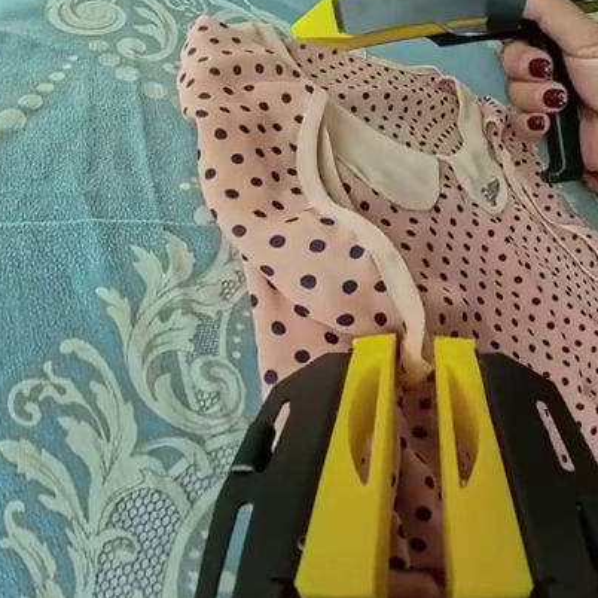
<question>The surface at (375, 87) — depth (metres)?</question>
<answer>0.381 m</answer>
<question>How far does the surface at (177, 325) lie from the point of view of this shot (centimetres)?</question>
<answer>19.7 cm</answer>
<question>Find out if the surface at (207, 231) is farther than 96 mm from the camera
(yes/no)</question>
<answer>yes</answer>
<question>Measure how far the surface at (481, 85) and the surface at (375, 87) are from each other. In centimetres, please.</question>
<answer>34.0 cm</answer>
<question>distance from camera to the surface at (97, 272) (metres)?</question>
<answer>0.193 m</answer>
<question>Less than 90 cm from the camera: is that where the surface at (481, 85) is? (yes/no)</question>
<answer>yes</answer>
